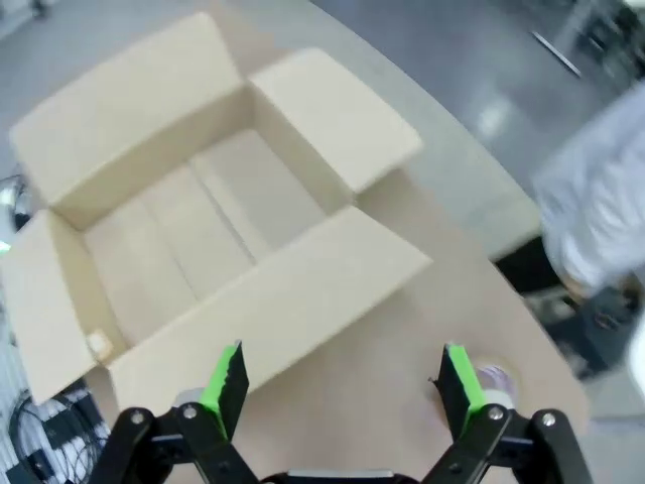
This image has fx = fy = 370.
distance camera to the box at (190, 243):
51.5 centimeters
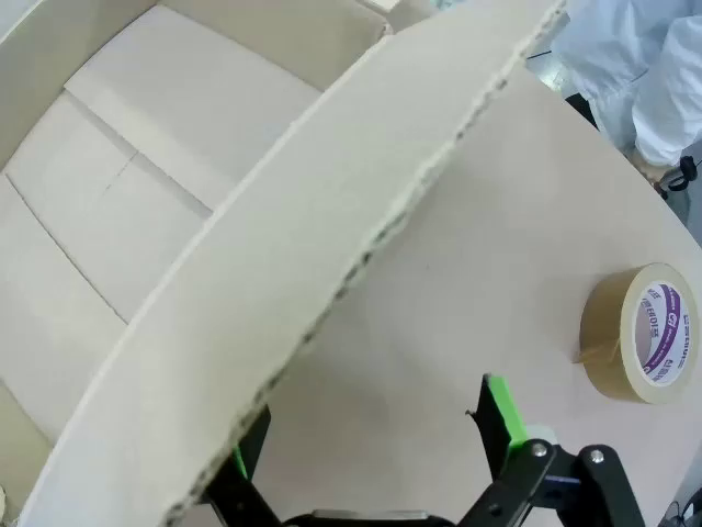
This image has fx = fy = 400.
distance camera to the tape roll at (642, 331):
25.5 centimeters
